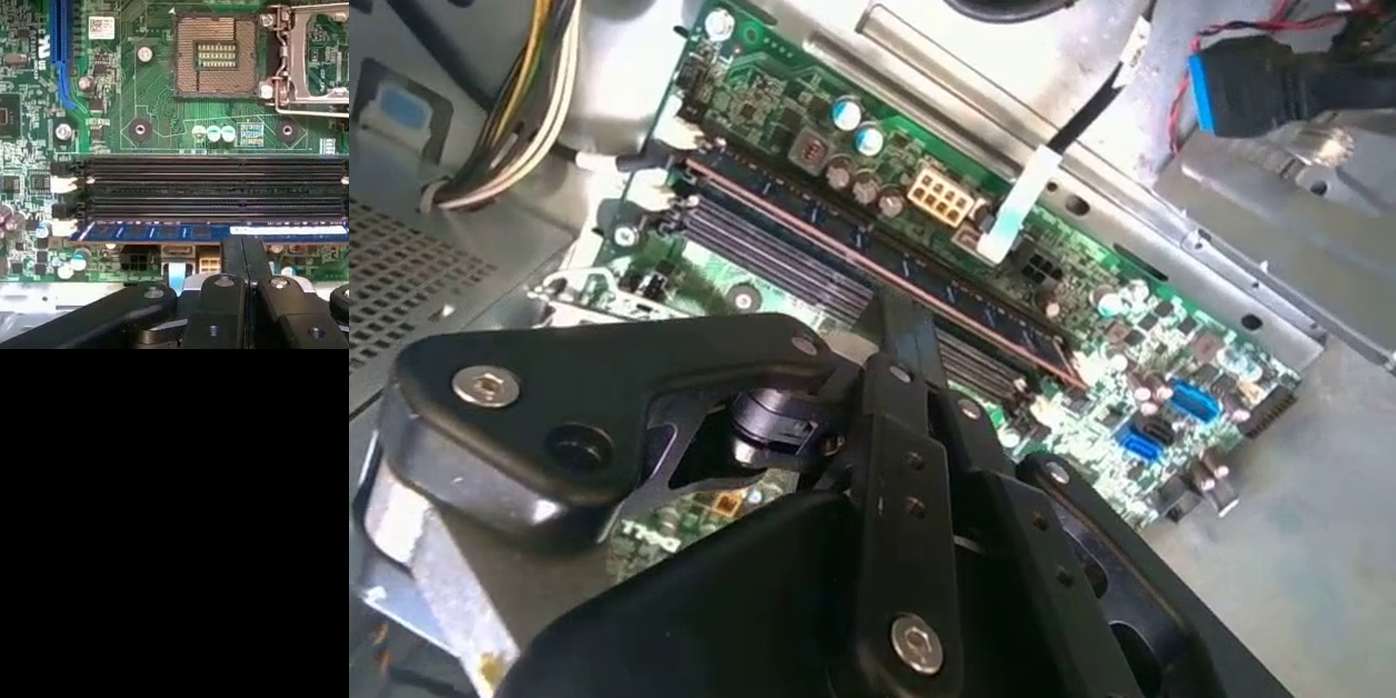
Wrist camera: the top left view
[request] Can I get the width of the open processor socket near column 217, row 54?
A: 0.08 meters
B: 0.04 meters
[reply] B
